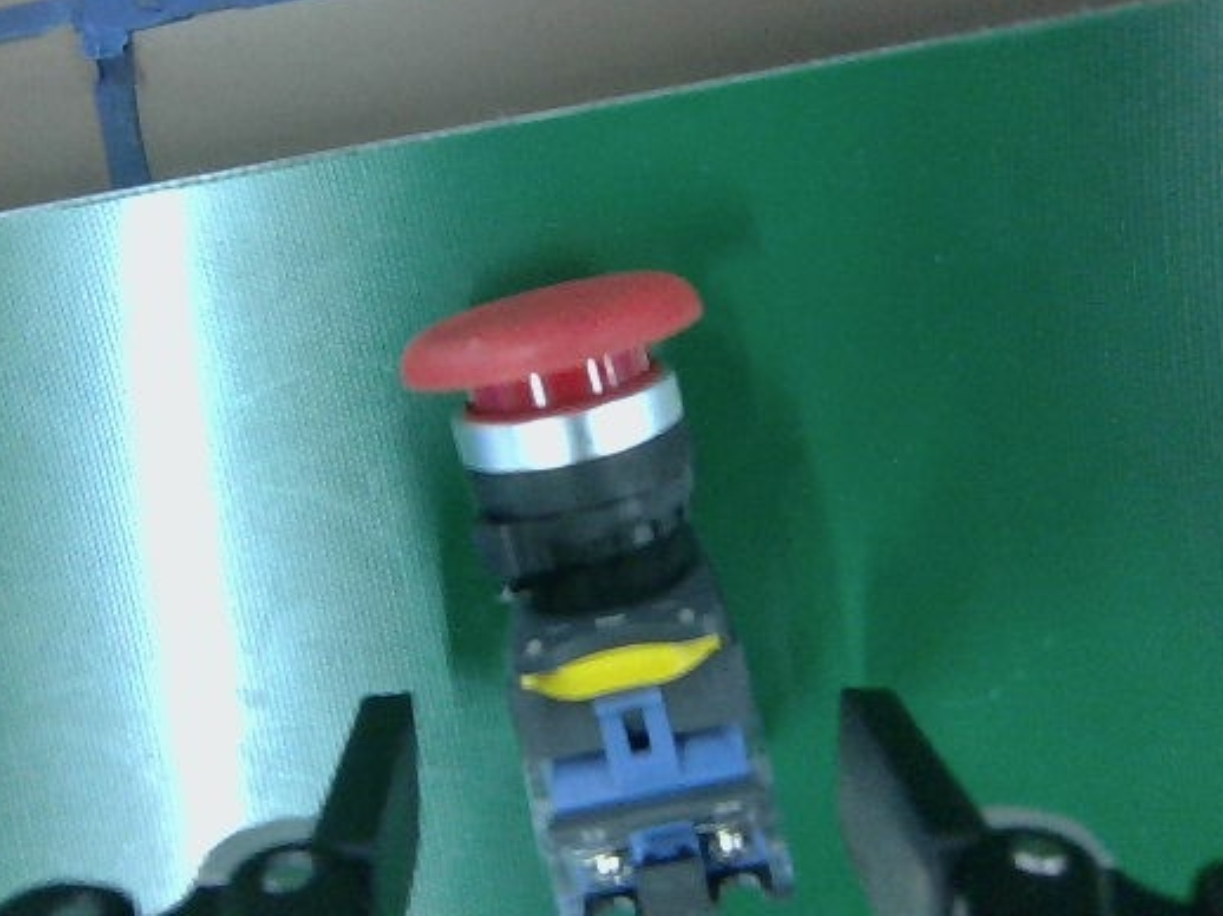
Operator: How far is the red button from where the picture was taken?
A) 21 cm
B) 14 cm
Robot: B
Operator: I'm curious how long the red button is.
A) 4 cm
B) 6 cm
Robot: A
